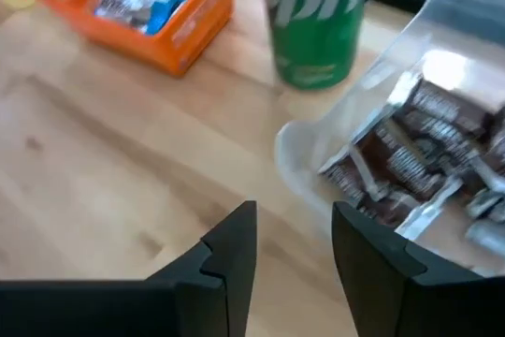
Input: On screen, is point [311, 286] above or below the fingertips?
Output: below
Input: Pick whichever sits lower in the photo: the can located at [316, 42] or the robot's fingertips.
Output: the robot's fingertips
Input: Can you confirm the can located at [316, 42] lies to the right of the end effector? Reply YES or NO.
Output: YES
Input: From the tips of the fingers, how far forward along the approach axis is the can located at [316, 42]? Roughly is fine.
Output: 4 inches
